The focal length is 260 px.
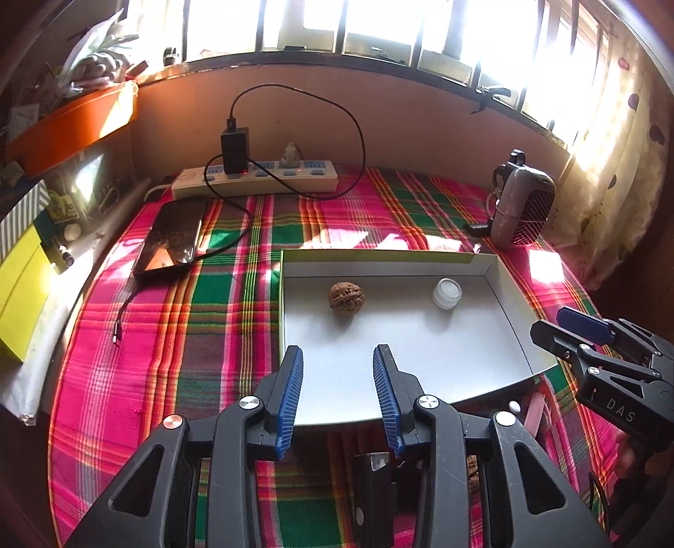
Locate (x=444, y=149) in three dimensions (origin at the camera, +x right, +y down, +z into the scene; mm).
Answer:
(222, -285, 452)

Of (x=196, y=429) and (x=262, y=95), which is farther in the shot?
(x=262, y=95)

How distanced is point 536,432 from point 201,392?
0.870 feet

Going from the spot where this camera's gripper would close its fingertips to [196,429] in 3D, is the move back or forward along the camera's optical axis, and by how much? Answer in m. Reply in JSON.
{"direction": "back", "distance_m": 0.064}

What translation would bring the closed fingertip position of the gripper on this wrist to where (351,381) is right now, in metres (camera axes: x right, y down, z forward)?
(0.011, 0.036, 0.053)

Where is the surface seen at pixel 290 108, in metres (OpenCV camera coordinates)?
(-0.080, -0.309, 0.371)

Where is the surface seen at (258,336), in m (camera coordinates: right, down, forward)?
(-0.063, 0.040, 0.200)

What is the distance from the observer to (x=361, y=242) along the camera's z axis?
29.8cm

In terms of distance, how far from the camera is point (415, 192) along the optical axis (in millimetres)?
420

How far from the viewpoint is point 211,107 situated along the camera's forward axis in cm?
33.6

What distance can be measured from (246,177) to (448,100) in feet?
1.308

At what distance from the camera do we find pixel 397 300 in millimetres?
241

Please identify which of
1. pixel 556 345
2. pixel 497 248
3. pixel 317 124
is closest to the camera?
pixel 556 345

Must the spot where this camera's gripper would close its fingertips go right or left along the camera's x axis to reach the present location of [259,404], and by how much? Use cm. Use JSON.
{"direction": "left", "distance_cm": 2.5}

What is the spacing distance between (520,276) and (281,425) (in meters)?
0.363

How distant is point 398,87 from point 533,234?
0.343 meters

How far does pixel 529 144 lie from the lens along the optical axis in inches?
16.91

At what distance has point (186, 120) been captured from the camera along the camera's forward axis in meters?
0.338

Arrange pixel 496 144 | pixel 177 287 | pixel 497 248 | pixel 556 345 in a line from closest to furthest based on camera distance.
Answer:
1. pixel 556 345
2. pixel 177 287
3. pixel 497 248
4. pixel 496 144

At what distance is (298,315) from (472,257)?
0.635 ft

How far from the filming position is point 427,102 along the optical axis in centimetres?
37.6

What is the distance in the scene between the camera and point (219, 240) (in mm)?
273

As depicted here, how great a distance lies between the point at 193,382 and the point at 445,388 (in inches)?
7.75

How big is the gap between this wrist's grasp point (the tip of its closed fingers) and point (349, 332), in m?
0.082

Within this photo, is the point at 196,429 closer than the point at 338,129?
Yes

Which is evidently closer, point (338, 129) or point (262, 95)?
point (262, 95)

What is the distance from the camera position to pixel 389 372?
0.308 ft
